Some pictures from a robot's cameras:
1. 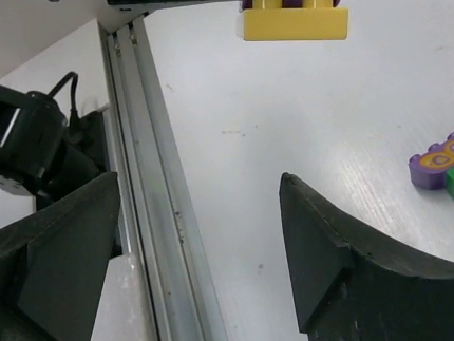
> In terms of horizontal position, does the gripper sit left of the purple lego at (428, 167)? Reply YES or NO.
YES
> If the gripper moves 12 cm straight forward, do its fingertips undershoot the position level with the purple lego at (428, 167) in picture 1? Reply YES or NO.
NO
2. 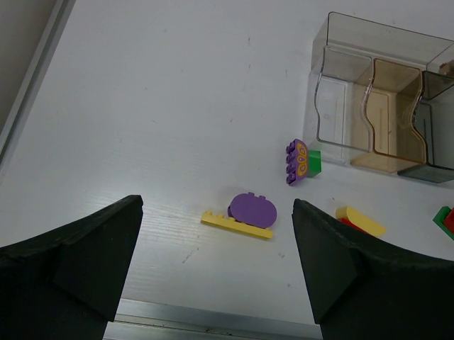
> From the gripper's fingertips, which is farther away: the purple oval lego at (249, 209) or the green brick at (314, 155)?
green brick
